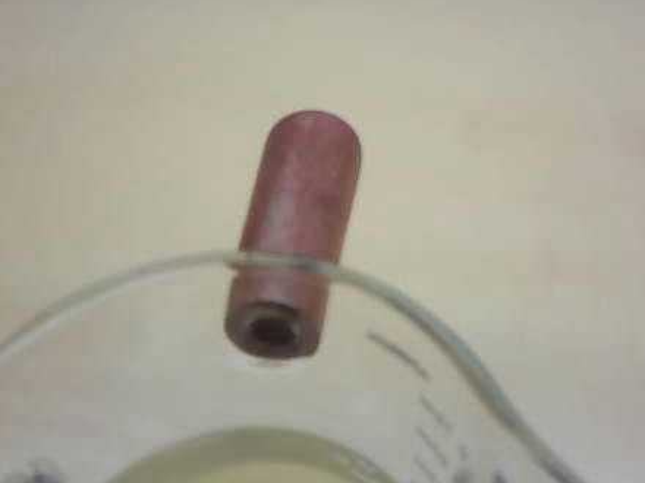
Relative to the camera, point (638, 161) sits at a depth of 26.0 centimeters.
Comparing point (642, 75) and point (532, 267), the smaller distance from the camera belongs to point (532, 267).
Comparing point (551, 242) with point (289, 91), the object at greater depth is point (289, 91).
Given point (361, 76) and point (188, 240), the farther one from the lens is point (361, 76).
